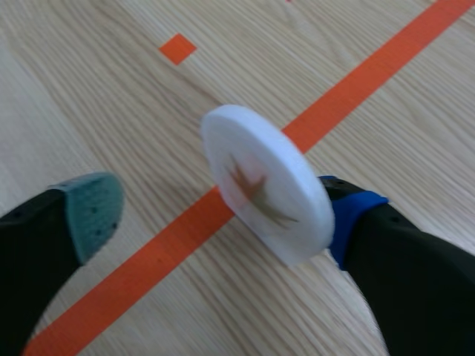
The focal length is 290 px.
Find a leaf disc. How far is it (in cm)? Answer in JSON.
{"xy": [260, 196], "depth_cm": 10.3}
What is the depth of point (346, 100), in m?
0.177
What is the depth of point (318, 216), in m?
0.084
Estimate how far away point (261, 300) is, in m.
0.142
